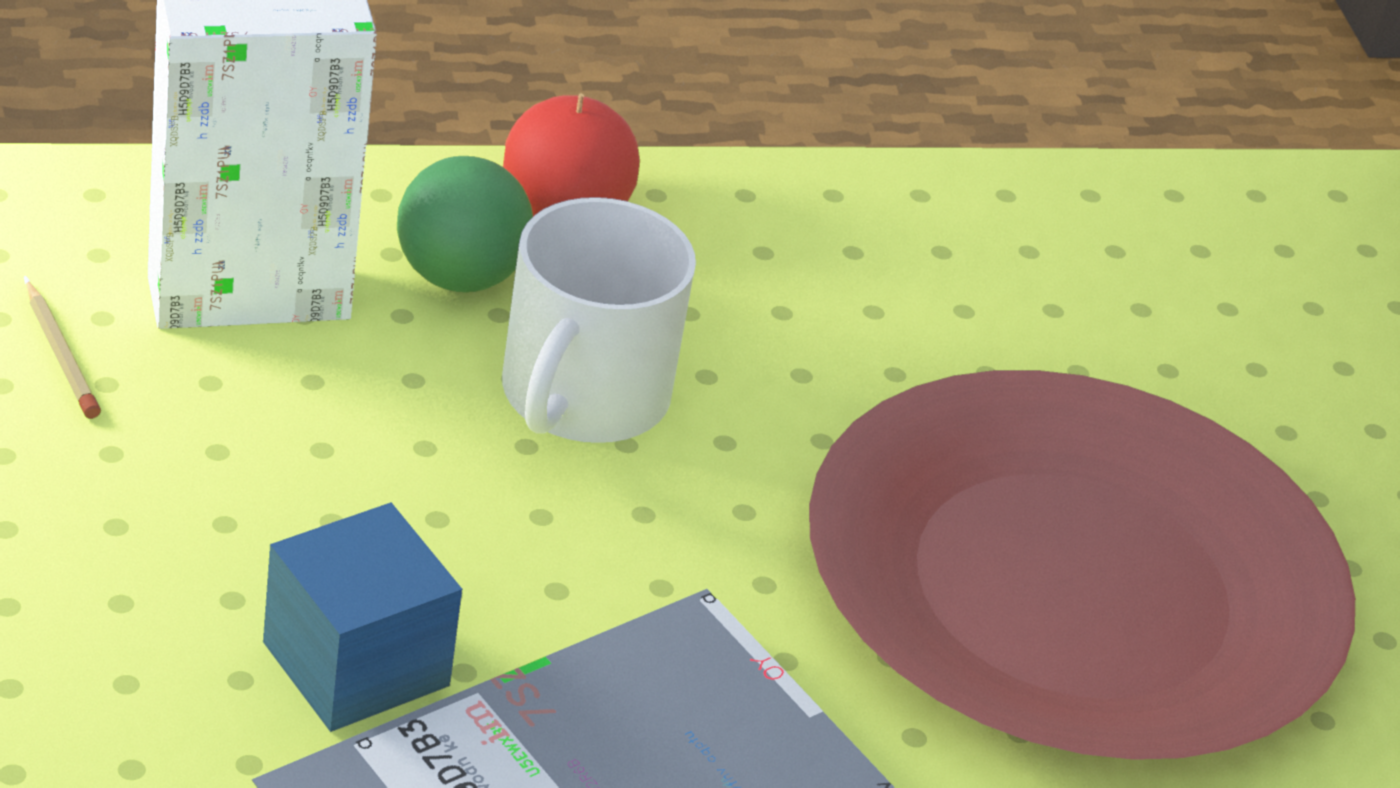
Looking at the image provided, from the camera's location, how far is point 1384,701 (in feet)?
4.620

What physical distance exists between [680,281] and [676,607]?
17.8 centimetres

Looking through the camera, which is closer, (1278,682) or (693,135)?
(1278,682)

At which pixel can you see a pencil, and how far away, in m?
(63,353), 1.447 m

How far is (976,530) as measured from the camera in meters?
1.450

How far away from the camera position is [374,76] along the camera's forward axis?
10.319 ft

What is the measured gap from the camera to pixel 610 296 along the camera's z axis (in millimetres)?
1507

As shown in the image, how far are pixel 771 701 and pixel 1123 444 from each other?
0.871ft

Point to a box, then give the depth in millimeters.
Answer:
(258, 159), 1428 millimeters

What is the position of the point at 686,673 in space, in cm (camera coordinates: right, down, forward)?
(-0.6, 12.0, 133.4)

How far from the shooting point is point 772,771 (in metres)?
1.299

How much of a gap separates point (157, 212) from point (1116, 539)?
0.473 metres

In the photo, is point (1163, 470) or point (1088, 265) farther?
point (1088, 265)

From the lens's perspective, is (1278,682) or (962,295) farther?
(962,295)

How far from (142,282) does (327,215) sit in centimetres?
10.9

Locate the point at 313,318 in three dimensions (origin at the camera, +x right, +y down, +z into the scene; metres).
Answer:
(-0.186, -0.036, 1.500)

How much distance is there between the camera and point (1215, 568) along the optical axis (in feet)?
4.769

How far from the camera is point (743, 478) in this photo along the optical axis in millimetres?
1460

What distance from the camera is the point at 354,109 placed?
1.423 m
